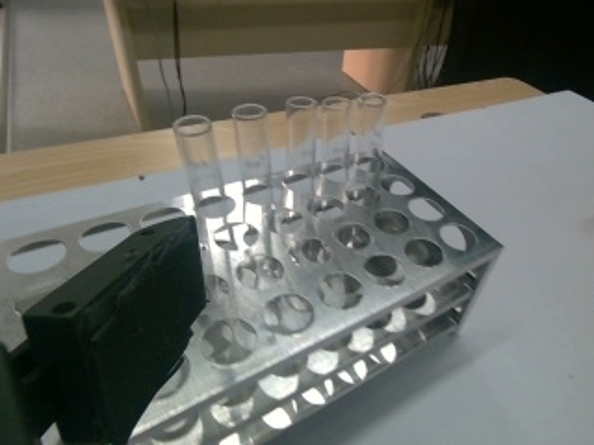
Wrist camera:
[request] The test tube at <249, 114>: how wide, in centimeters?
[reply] 1.4
